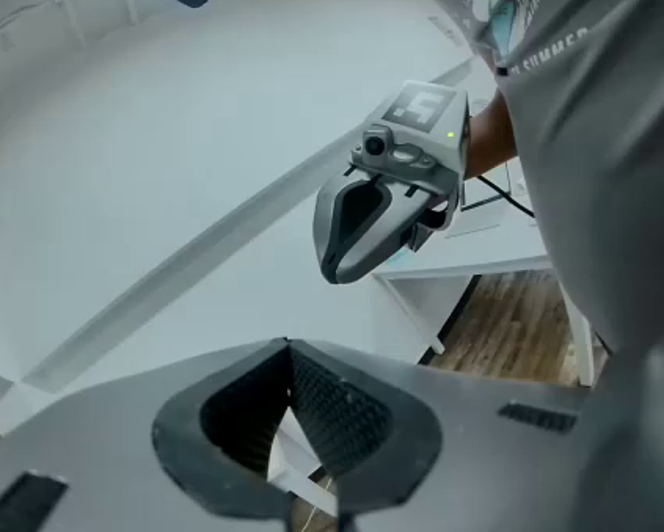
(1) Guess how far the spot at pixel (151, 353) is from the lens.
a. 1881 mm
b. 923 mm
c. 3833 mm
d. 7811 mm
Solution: b
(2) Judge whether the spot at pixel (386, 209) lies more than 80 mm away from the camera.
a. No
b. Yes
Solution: b
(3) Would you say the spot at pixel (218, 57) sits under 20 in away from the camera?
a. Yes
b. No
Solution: b
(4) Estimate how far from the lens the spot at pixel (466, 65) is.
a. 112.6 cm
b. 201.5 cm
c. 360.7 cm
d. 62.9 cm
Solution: b
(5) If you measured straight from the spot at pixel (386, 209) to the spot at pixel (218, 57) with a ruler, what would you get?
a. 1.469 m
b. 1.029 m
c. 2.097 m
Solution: a
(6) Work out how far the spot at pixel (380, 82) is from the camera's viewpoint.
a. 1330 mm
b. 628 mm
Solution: a
